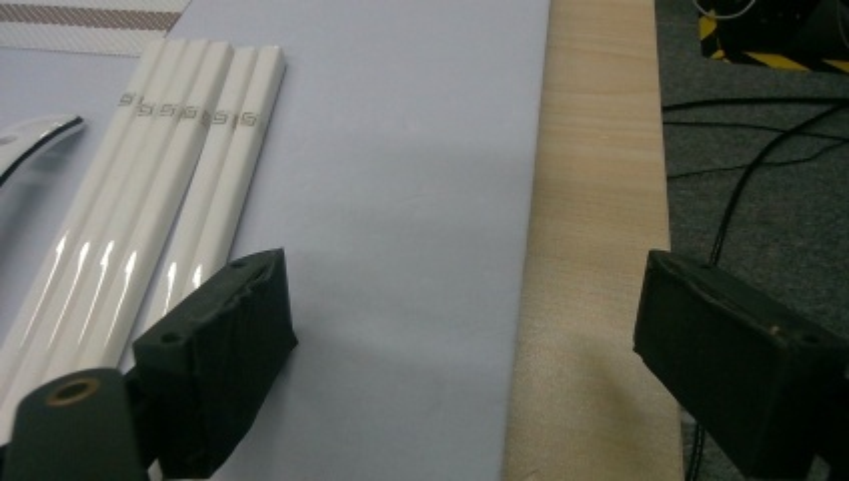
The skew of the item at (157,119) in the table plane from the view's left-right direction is 90 degrees.
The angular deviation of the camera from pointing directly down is 30 degrees.
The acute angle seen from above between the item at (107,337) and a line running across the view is 86 degrees.
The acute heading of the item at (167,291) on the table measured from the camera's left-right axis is 88 degrees.
